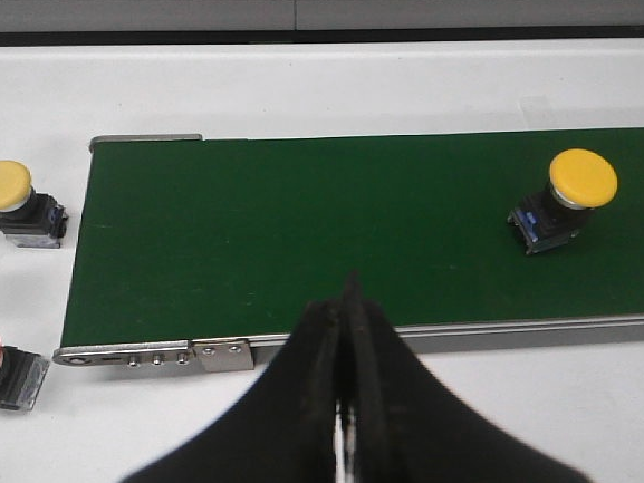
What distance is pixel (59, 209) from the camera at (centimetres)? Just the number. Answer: 42.7
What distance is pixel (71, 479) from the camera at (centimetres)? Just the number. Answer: 36.5
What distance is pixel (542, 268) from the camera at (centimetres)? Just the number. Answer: 36.5
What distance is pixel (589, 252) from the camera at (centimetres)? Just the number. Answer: 37.1
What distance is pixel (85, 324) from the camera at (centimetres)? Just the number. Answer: 34.0
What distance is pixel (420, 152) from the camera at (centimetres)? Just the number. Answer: 40.4
